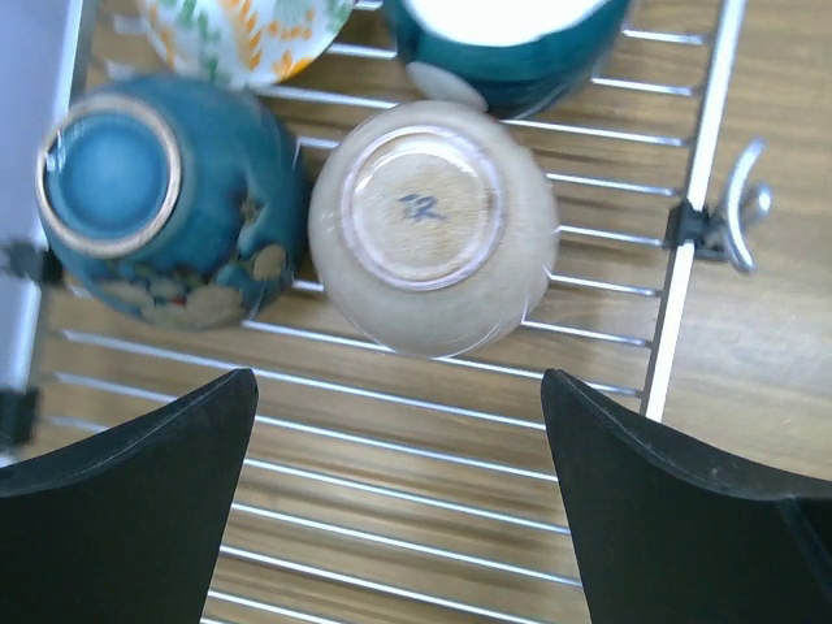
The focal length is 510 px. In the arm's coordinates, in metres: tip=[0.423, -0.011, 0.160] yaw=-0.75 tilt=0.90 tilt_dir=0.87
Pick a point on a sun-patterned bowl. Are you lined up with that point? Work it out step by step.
Sun-patterned bowl: at (238, 44)
Spot straight below the gripper: (424, 356)
Error right in the image: about -0.083 m
Error up in the image: about 0.148 m
Image right, in the arm's axes = (cos(yaw), sin(yaw)) = (cos(-0.75), sin(-0.75)) = (0.732, -0.682)
Image up, in the arm's axes = (-sin(yaw), cos(yaw)) = (0.682, 0.732)
Move = error right * image right + error up * image up = -0.083 * (0.732, -0.682) + 0.148 * (0.682, 0.732) = (0.040, 0.165) m
Target = tip + move = (0.423, -0.011) + (0.040, 0.165) = (0.463, 0.154) m
Length of the move = sqrt(0.040^2 + 0.165^2) = 0.170 m
Lined up (within 0.02 m)? 0.170 >= 0.02, so no
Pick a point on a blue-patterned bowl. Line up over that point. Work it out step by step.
Blue-patterned bowl: at (174, 189)
Spot straight below the gripper: (424, 356)
Error right in the image: about -0.088 m
Error up in the image: about 0.068 m
Image right, in the arm's axes = (cos(yaw), sin(yaw)) = (cos(-0.75), sin(-0.75)) = (0.732, -0.682)
Image up, in the arm's axes = (-sin(yaw), cos(yaw)) = (0.682, 0.732)
Move = error right * image right + error up * image up = -0.088 * (0.732, -0.682) + 0.068 * (0.682, 0.732) = (-0.018, 0.110) m
Target = tip + move = (0.423, -0.011) + (-0.018, 0.110) = (0.405, 0.099) m
Length of the move = sqrt((-0.018)^2 + 0.110^2) = 0.111 m
Lined up before moving (within 0.02 m)? 0.111 >= 0.02, so no
